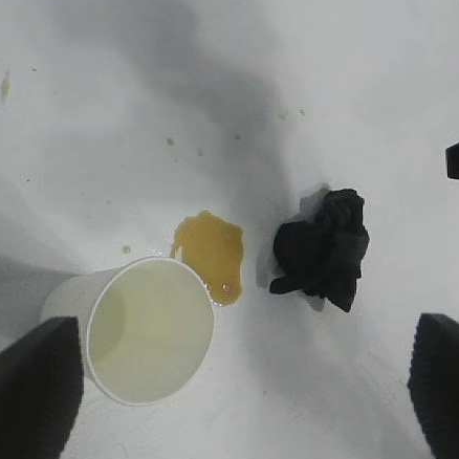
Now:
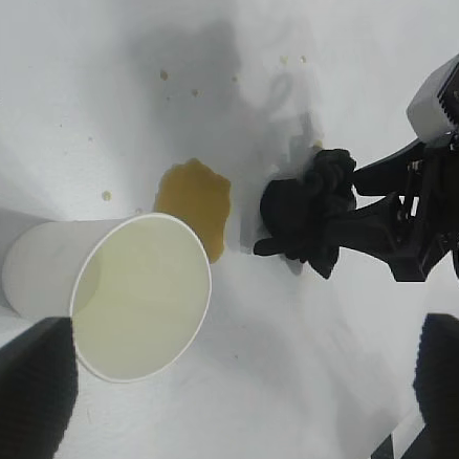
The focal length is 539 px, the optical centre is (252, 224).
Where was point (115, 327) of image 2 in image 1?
[137, 362]
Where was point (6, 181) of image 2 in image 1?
[39, 244]
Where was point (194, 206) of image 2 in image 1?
[208, 253]
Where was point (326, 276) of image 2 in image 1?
[346, 309]
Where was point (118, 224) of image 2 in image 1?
[124, 268]
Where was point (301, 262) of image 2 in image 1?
[320, 298]
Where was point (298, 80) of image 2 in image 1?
[298, 131]
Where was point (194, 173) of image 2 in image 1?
[206, 223]
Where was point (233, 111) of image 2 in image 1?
[238, 166]
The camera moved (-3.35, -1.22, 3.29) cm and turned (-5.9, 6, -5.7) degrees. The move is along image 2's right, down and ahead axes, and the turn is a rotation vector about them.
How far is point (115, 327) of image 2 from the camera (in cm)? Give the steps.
Same point in image 1: (137, 362)
Lens distortion: small
Without the rotation = (137, 362) rotated by (5.9, -6, 5.7) degrees = (69, 292)
Shift in x = 69 - 115 = -46 px
Pixels from centre = 69 - 252 = -183 px
Depth = (focal length * move right - pixels from centre * move ahead) / shift = (539 * (-3.35) - (-183) * 3.29) / (-46) = (-1805.65 - (-602.07)) / (-46) = -1203.58 / (-46) = 26.2 cm
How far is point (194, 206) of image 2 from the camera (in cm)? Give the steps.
Same point in image 1: (208, 253)
Lens distortion: small
Without the rotation = (208, 253) rotated by (5.9, -6, 5.7) degrees = (151, 190)
Shift in x = 151 - 194 = -43 px
Pixels from centre = 151 - 252 = -101 px
Depth = (focal length * move right - pixels from centre * move ahead) / shift = (539 * (-3.35) - (-101) * 3.29) / (-43) = (-1805.65 - (-332.29)) / (-43) = -1473.36 / (-43) = 34.3 cm
